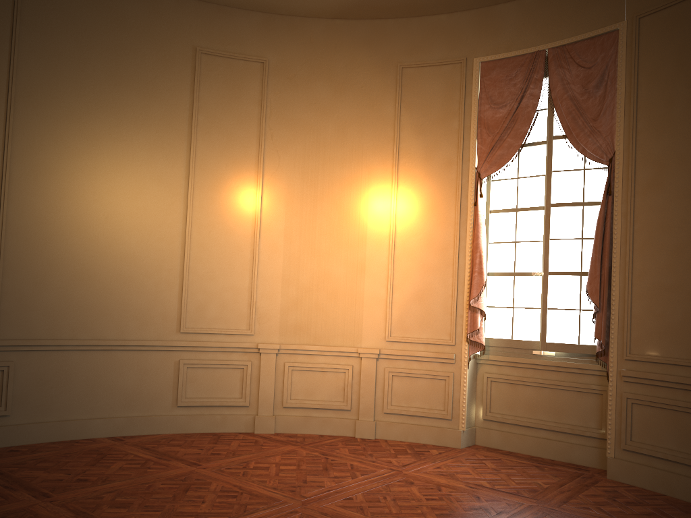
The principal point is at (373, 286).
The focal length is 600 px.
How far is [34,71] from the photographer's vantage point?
5.12 meters

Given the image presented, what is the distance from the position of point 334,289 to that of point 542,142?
2.46m

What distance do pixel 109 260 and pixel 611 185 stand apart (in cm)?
449

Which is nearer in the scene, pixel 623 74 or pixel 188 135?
pixel 623 74

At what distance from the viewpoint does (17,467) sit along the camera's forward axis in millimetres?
4404

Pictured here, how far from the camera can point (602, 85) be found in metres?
5.10

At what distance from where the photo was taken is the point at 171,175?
19.0 feet

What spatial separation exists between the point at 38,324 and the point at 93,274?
624 mm

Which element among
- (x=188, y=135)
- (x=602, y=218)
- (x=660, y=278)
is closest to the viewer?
(x=660, y=278)

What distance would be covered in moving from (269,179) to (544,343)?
10.3ft

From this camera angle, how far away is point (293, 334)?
6057mm

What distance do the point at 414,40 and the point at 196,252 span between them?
3058 mm

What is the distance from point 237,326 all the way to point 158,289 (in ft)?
2.72

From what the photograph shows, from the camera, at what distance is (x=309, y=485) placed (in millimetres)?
4263

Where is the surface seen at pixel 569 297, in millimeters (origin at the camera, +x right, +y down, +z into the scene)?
(1746, 99, 5329)

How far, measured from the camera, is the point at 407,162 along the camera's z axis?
6.02m

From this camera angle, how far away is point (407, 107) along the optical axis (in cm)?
605

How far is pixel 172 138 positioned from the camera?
5812 mm

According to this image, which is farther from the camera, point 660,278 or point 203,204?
point 203,204

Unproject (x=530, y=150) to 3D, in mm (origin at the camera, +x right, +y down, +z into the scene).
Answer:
(1506, -1305, 5718)

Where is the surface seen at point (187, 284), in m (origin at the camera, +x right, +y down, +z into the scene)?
(-1.81, -0.02, 5.83)

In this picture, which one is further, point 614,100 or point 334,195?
point 334,195

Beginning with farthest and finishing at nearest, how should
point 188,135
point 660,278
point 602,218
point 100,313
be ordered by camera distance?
1. point 188,135
2. point 100,313
3. point 602,218
4. point 660,278
